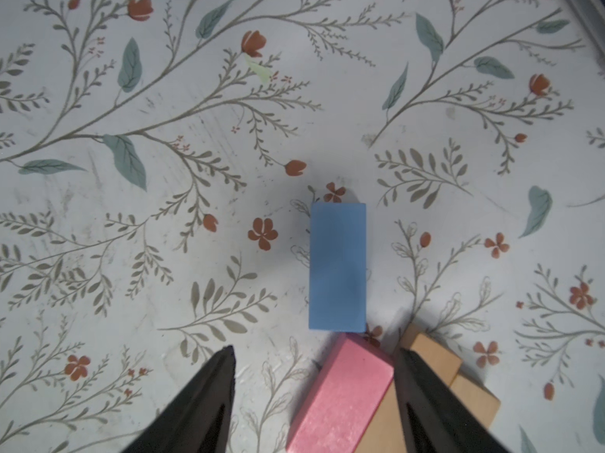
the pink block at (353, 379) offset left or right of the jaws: 17 mm to the right
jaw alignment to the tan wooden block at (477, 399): 77 mm to the right, 43 mm down
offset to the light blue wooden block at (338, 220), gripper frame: 9 mm to the right, 27 mm up, 56 mm forward
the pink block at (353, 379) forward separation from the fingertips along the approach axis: 20 mm
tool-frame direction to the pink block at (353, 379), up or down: down
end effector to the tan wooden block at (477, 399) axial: 14 mm
